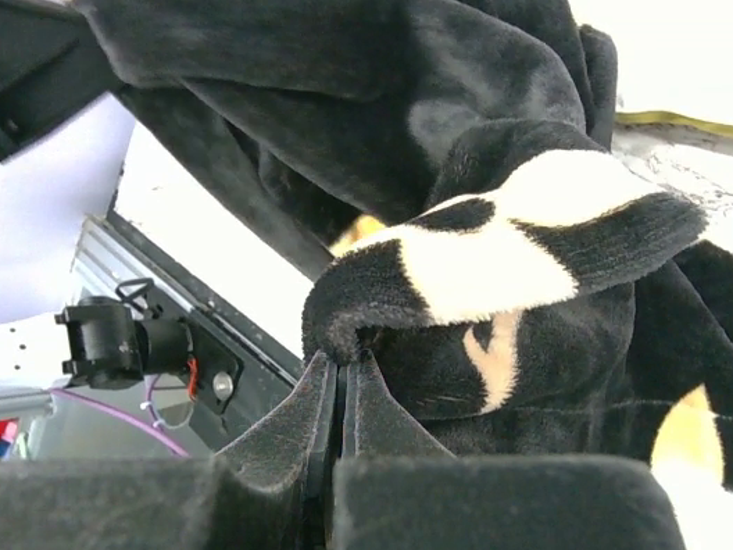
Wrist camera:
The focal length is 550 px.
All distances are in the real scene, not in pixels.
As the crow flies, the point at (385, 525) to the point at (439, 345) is 14.6 centimeters.
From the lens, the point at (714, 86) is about 27.8 centimeters away.
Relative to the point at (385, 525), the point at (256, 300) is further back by 54.9 centimeters.
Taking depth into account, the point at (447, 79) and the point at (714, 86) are 14.5 centimeters apart.
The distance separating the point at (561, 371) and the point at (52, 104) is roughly 24.1 centimeters.
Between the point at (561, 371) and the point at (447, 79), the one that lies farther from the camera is the point at (447, 79).
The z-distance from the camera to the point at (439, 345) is 17.4 centimeters.
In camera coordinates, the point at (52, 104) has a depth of 23.5 centimeters.
